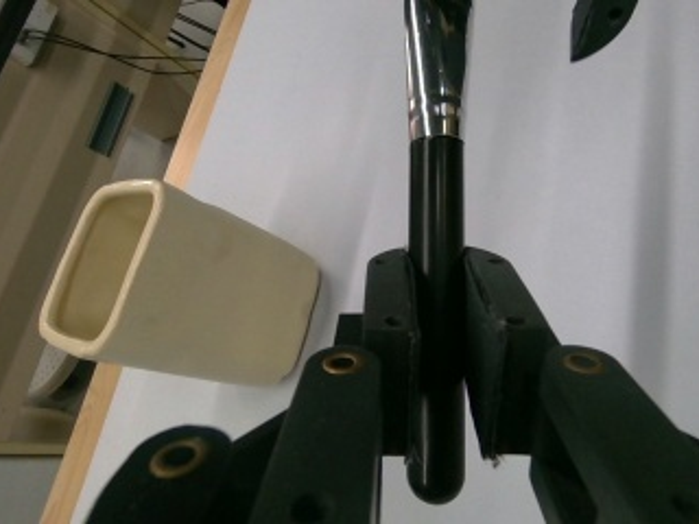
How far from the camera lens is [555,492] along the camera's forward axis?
66 millimetres

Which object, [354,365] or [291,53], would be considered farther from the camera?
[291,53]

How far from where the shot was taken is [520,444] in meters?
0.079

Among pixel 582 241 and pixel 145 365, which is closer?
pixel 582 241

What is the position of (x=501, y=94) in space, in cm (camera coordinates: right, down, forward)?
(8.0, -8.8, 24.4)

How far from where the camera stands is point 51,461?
4.141 feet

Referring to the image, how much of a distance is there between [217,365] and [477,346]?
173 mm

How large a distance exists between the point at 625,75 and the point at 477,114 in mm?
73

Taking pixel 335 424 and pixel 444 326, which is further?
pixel 444 326

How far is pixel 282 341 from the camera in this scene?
258 millimetres

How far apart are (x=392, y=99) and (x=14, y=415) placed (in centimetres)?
136.9

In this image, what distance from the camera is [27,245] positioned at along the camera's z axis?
1.250 m

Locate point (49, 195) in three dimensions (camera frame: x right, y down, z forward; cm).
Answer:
(-77.0, -17.2, 128.0)

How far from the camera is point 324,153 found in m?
0.323

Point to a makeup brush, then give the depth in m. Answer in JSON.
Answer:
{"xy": [433, 164], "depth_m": 0.099}

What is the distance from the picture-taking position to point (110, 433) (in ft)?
1.241

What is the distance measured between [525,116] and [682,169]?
0.257 ft

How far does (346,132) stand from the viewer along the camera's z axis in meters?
0.316
